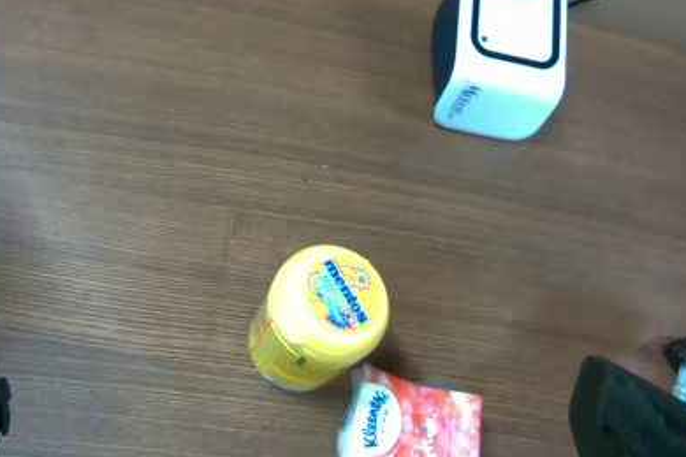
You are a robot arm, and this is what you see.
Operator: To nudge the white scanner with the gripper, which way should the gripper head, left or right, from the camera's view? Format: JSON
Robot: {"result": "right"}
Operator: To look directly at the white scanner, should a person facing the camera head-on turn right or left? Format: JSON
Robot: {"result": "left"}
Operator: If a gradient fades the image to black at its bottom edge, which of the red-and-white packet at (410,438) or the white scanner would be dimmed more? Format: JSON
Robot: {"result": "the red-and-white packet"}
